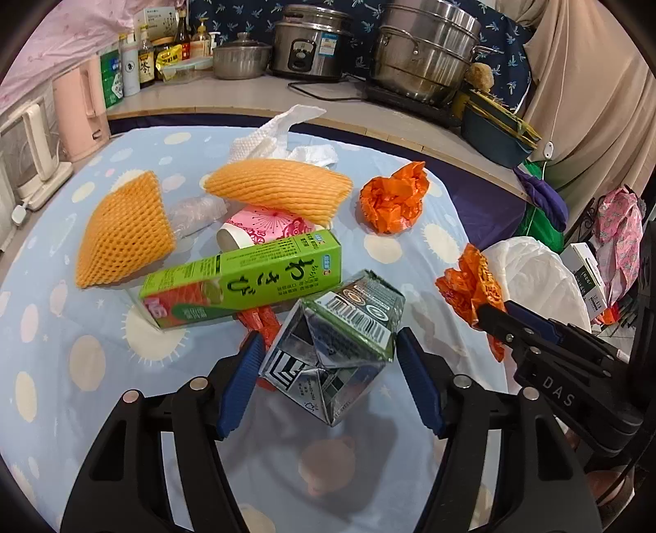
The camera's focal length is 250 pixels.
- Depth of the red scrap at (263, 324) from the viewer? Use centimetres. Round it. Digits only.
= 17
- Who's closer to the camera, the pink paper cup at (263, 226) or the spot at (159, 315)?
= spot at (159, 315)
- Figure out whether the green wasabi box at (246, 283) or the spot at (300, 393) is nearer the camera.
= spot at (300, 393)
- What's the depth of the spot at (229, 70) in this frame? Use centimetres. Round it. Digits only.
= 53
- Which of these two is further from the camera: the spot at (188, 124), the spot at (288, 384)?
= spot at (188, 124)
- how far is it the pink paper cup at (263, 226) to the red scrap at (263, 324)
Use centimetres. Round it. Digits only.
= 8
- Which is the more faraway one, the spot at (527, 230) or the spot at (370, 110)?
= spot at (527, 230)
